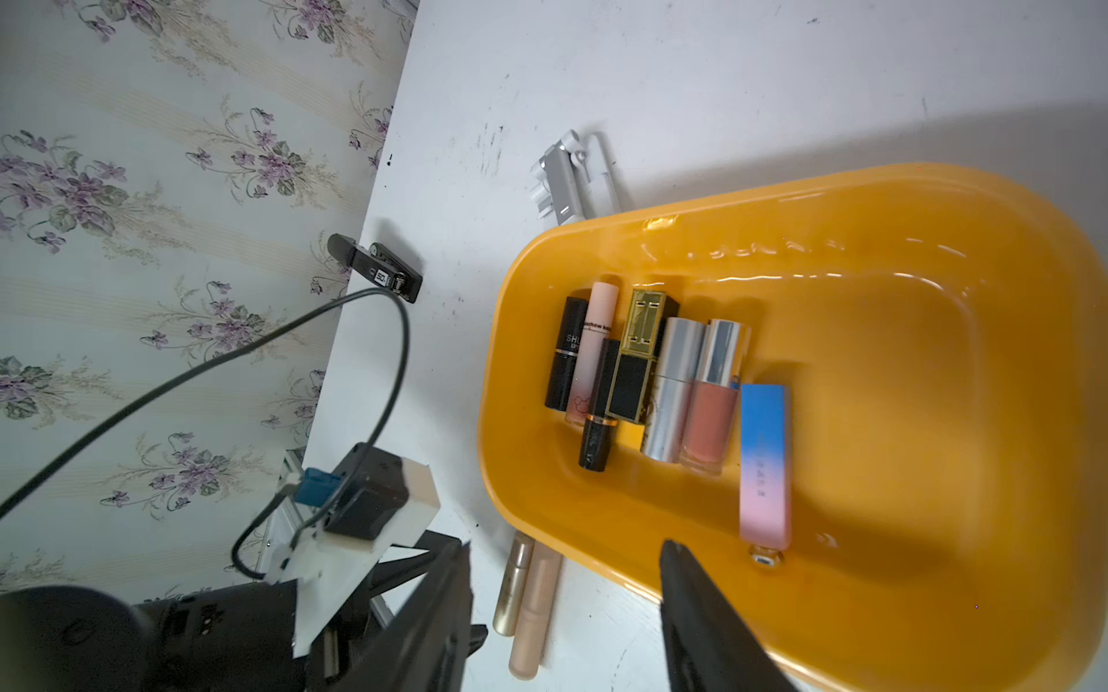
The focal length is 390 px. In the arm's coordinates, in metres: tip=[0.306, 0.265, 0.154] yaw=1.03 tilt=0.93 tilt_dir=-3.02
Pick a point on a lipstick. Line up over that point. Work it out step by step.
Lipstick: pixel (575, 311)
Where the gripper would land: (734, 498)
Gap right in the picture ≈ -0.090 m
Gap up in the picture ≈ 0.109 m
Picture right, in the arm's axes = (cos(yaw), sin(yaw)) = (cos(1.03), sin(1.03)) = (0.515, 0.857)
Picture up, in the arm's axes = (-sin(yaw), cos(yaw)) = (-0.857, 0.515)
Move = gap right * picture right + gap up * picture up = -0.090 * (0.515, 0.857) + 0.109 * (-0.857, 0.515) = (-0.140, -0.021) m
Goal = tip + move = (0.306, 0.265) + (-0.140, -0.021) = (0.166, 0.244) m
Length of the move = sqrt((-0.140)^2 + (-0.021)^2) = 0.142 m
Lined up to begin with (within 0.02 m)? 0.142 >= 0.02, so no
